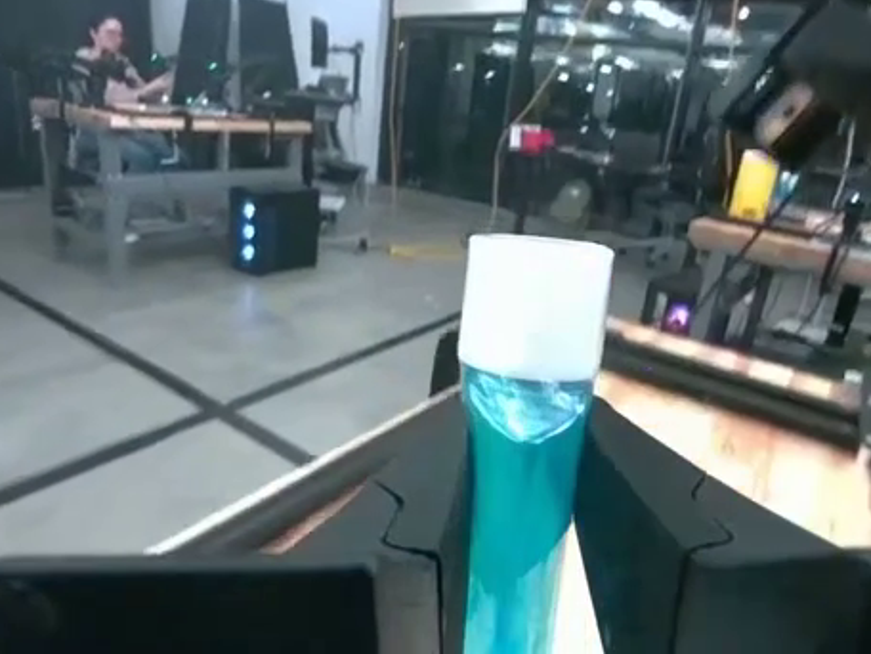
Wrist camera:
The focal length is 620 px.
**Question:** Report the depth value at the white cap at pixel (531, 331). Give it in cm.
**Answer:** 8.8

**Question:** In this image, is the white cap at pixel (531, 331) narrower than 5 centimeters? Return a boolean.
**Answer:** true

